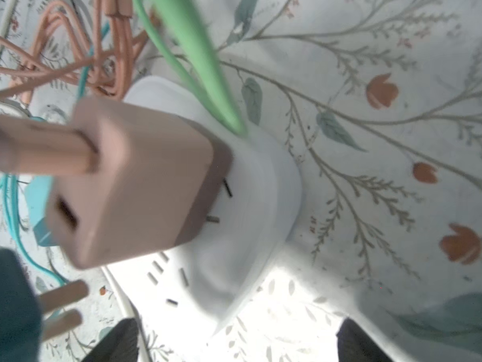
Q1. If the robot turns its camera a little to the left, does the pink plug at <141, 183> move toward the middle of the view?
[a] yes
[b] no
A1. a

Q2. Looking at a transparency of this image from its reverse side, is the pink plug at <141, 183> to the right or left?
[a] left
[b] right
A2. b

